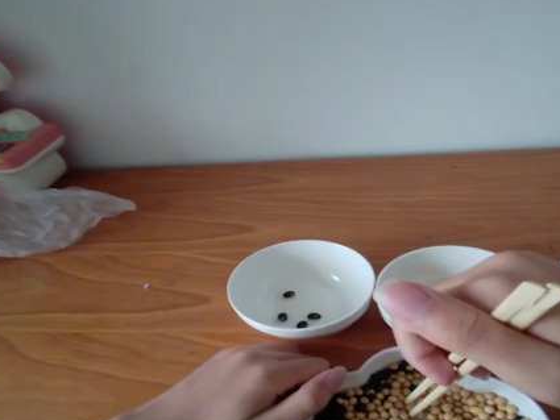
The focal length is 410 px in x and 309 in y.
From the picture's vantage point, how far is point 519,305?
115 mm

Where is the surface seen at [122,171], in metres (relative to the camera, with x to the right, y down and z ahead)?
(-0.231, -0.068, 0.645)

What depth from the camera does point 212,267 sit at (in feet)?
1.392

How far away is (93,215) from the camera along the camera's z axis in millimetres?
503

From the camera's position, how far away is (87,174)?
0.651 meters

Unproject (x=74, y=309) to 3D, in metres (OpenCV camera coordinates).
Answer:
(-0.201, 0.132, 0.400)

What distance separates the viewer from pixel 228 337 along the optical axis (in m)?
0.340

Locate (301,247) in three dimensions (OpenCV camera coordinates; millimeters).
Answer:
(18, 44, 339)

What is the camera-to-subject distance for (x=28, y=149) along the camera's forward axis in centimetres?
54.0

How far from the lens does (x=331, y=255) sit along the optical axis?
0.328 m

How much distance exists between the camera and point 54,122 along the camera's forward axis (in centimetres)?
58.4

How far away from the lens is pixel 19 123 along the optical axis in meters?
0.567
